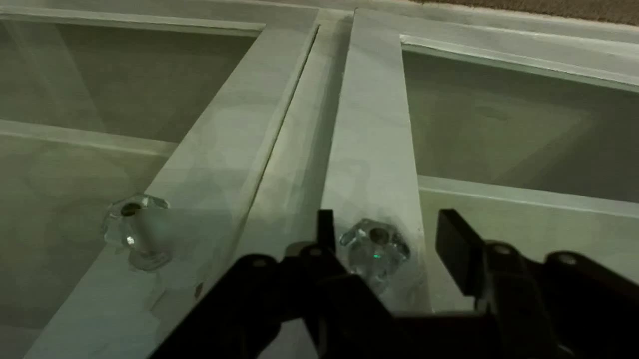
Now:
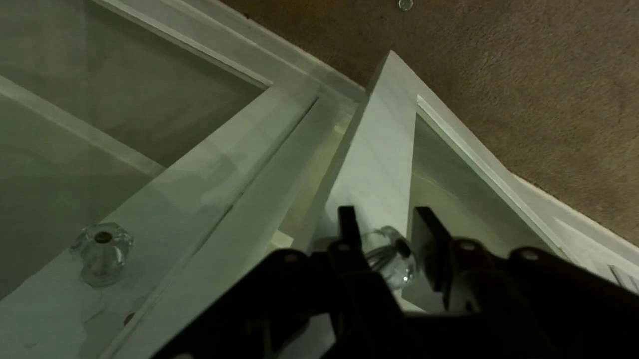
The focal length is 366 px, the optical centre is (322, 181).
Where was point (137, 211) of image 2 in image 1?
[169, 184]
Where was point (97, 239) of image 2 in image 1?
[123, 213]
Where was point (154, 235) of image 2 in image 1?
[196, 201]
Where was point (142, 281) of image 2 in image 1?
[200, 249]
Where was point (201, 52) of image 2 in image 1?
[183, 25]
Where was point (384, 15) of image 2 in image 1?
out of view
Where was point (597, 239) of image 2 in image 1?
out of view
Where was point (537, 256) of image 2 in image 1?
on the gripper
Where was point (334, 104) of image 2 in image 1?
[339, 23]
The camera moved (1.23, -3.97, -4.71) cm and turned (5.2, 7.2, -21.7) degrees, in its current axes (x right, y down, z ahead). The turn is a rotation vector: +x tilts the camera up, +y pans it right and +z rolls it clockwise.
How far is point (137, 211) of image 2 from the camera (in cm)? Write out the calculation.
In image 1: (169, 184)
Lens distortion: small
Corrected for the turn = (169, 184) rotated by (-5.2, -7.2, 21.7) degrees = (117, 148)
Shift in y = 148 − 211 = -63 px
Pixels from centre = 148 − 181 = -33 px
Depth = (focal length × move down − pixels from centre × move ahead) ÷ shift = (366 × (-3.97) − (-33) × (-4.71)) ÷ (-63) = (-1453.02 − 155.43) ÷ (-63) = -1608.45 ÷ (-63) = 25.5 cm
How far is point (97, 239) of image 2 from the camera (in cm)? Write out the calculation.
In image 1: (123, 213)
Lens distortion: small
Corrected for the turn = (123, 213) rotated by (-5.2, -7.2, 21.7) degrees = (55, 158)
Shift in y = 158 − 239 = -81 px
Pixels from centre = 158 − 181 = -23 px
Depth = (focal length × move down − pixels from centre × move ahead) ÷ shift = (366 × (-3.97) − (-23) × (-4.71)) ÷ (-81) = (-1453.02 − 108.33) ÷ (-81) = -1561.35 ÷ (-81) = 19.3 cm
